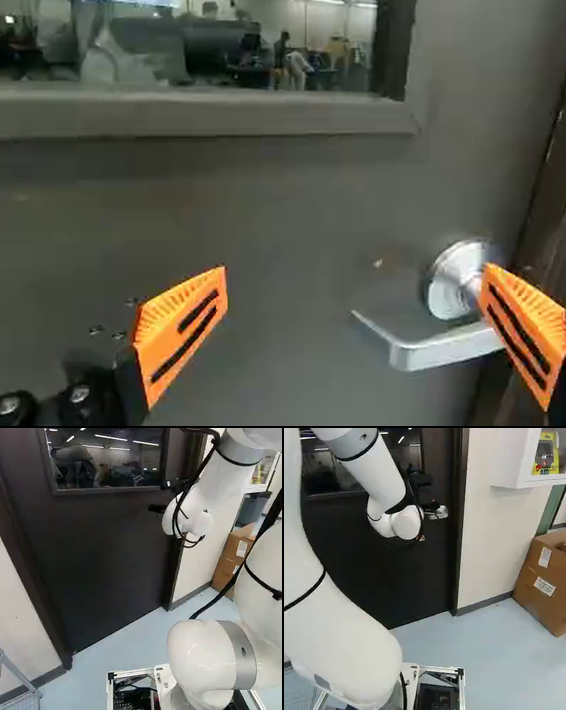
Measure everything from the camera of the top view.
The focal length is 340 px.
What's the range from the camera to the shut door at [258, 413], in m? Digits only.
0.318
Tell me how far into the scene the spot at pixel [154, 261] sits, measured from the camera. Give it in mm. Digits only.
240
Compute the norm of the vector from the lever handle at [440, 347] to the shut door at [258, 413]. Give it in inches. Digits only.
6.8
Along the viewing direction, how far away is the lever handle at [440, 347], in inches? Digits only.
9.3
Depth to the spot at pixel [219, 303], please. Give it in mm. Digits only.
189
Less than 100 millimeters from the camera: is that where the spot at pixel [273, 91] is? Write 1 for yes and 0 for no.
0
